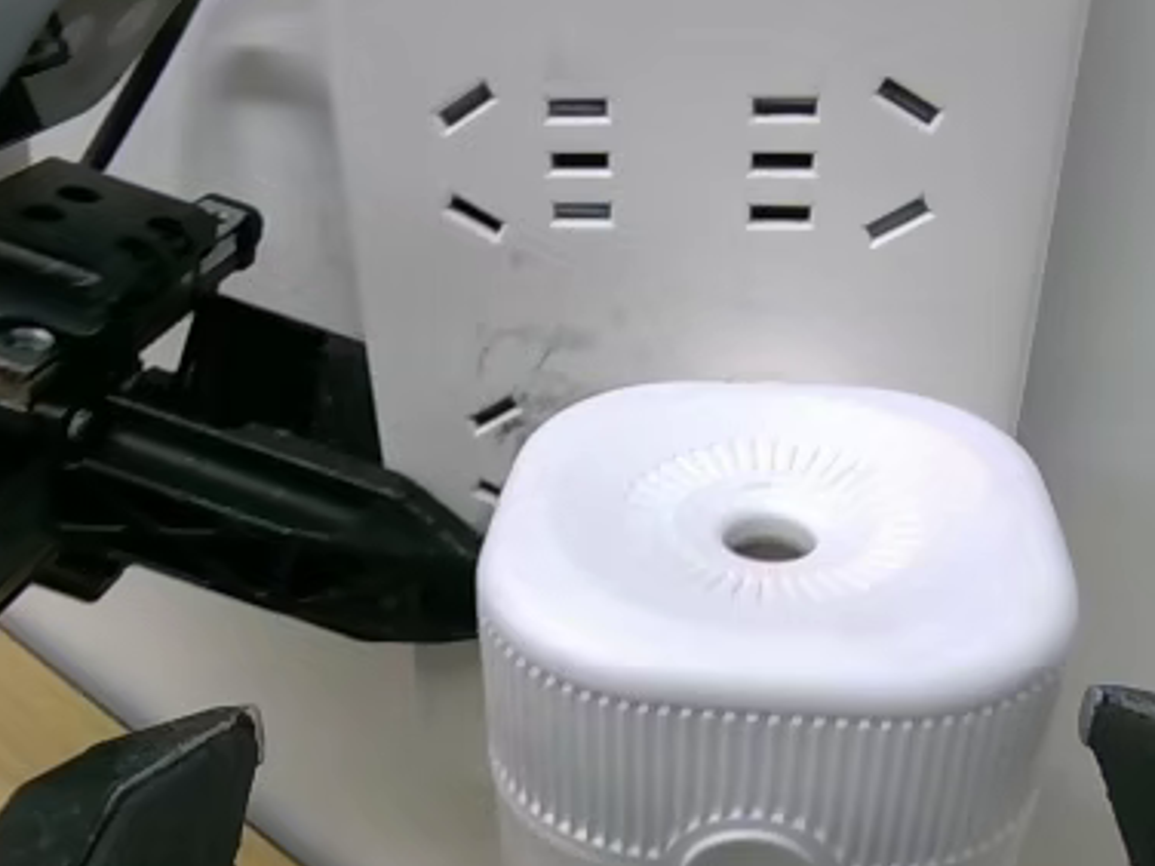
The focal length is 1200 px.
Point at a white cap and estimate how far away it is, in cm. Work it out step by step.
Location: (781, 609)
Edge pixels: (489, 686), (1058, 686)
Size in the image = 1058 − 489 = 569 px
Real size ≈ 4.8 cm
Distance from the camera = focal length × real size ÷ size in the image = 1200 × 4.8 ÷ 569 = 10.1 cm
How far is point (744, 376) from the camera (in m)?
0.146
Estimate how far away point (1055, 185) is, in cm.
12.9
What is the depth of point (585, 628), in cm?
9.9
